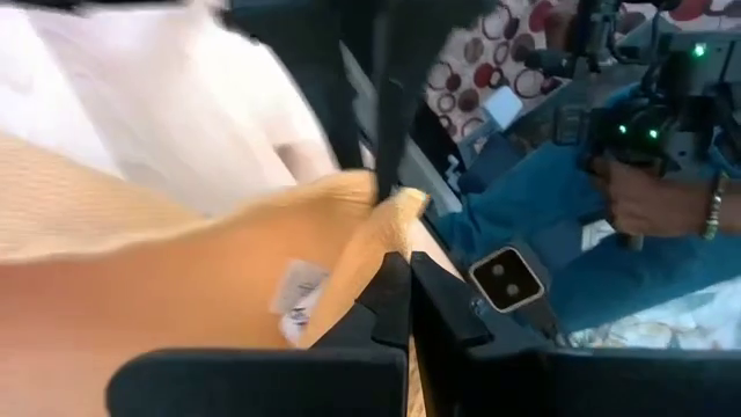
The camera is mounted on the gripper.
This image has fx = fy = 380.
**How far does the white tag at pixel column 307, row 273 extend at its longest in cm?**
2.8

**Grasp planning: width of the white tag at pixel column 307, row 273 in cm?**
1.3

